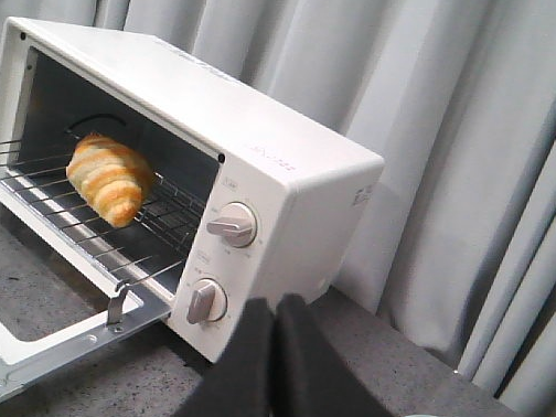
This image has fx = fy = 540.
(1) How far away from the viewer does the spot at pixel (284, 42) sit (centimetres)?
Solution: about 73.3 cm
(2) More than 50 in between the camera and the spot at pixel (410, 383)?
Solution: no
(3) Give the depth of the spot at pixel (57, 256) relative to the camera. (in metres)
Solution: about 0.570 m
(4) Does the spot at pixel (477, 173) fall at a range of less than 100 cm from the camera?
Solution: yes
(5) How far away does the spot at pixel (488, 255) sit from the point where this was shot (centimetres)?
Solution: about 64.3 cm
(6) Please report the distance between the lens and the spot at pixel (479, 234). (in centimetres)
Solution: about 64.3 cm
